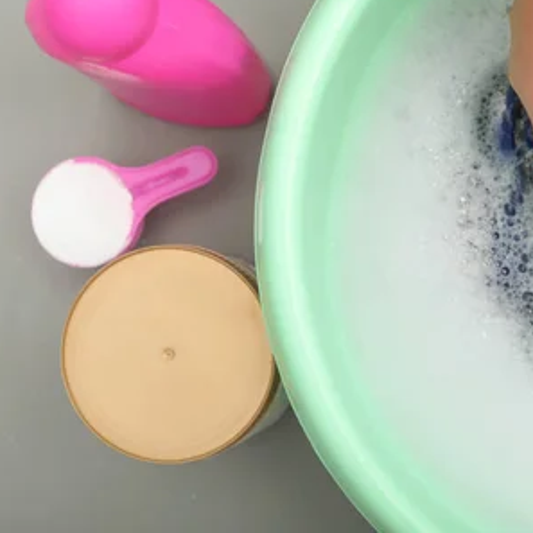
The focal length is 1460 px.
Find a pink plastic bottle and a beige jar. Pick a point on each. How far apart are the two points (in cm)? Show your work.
Pink plastic bottle: pixel (148, 40), depth ≈ 64.4 cm
Beige jar: pixel (171, 356), depth ≈ 69.3 cm
Difference across the image ≈ 14.5 cm
Depth difference = 69.3 - 64.4 = 4.9 cm
Total distance = √(difference across the image² + depth difference²) = √(14.5² + 4.9²) = 15.3 cm
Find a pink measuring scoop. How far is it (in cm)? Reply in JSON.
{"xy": [110, 201], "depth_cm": 73.3}
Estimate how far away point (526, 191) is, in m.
0.706
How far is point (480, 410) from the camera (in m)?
0.664
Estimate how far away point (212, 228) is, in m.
0.766
